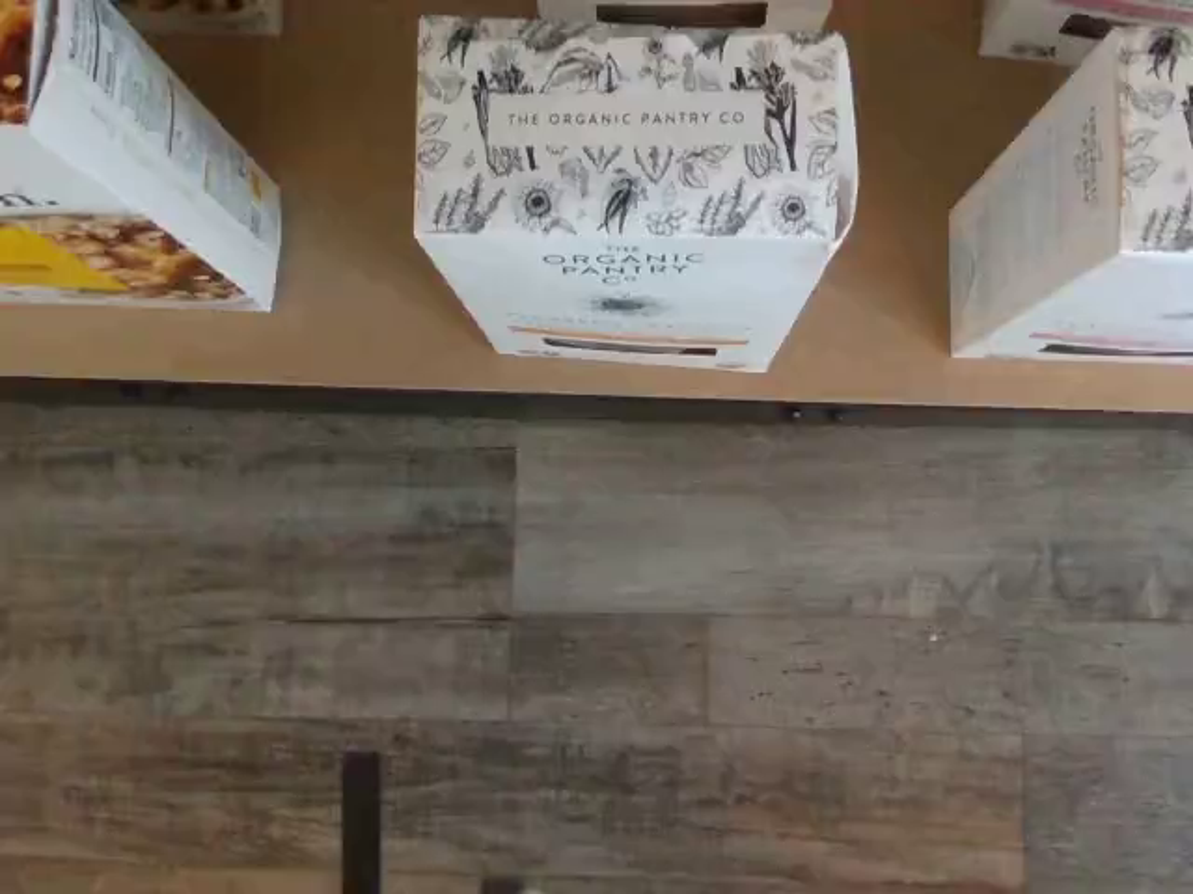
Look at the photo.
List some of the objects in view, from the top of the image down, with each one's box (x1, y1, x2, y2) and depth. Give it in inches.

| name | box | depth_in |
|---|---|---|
| cereal box | [0, 0, 281, 311] | 13.9 |
| white patterned box | [416, 17, 857, 372] | 12.3 |
| white patterned box | [951, 28, 1193, 363] | 13.5 |

